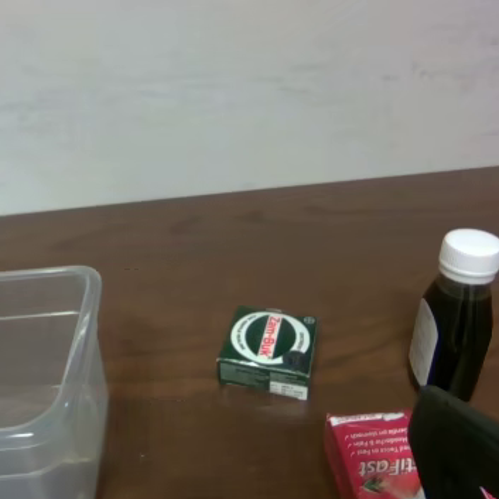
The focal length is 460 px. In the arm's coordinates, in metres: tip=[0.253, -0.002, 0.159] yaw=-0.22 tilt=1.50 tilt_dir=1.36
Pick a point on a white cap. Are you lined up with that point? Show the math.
White cap: pixel (471, 256)
Going straight down, the gripper lands: below the image
Gap right in the image ≈ 0.148 m
Gap up in the image ≈ 0.151 m
Image right, in the arm's axes = (cos(yaw), sin(yaw)) = (cos(-0.22), sin(-0.22)) = (0.976, -0.218)
Image up, in the arm's axes = (-sin(yaw), cos(yaw)) = (0.218, 0.976)
Move = gap right · image right + gap up · image up = 0.148 · (0.976, -0.218) + 0.151 · (0.218, 0.976) = (0.177, 0.115) m
New position = tip + move = (0.253, -0.002) + (0.177, 0.115) = (0.430, 0.113) m
Length of the move = √(0.177² + 0.115²) = 0.211 m
Lined up (within 0.02 m)? 0.211 ≥ 0.02, so no
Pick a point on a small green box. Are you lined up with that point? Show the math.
Small green box: pixel (269, 344)
Going straight down, the gripper lands: below the image
Gap right in the image ≈ 0.039 m
Gap up in the image ≈ 0.186 m
Image right, in the arm's axes = (cos(yaw), sin(yaw)) = (cos(-0.22), sin(-0.22)) = (0.976, -0.218)
Image up, in the arm's axes = (-sin(yaw), cos(yaw)) = (0.218, 0.976)
Move = gap right · image right + gap up · image up = 0.039 · (0.976, -0.218) + 0.186 · (0.218, 0.976) = (0.079, 0.173) m
New position = tip + move = (0.253, -0.002) + (0.079, 0.173) = (0.332, 0.171) m
Length of the move = √(0.079² + 0.173²) = 0.190 m
Lined up (within 0.02 m)? 0.190 ≥ 0.02, so no
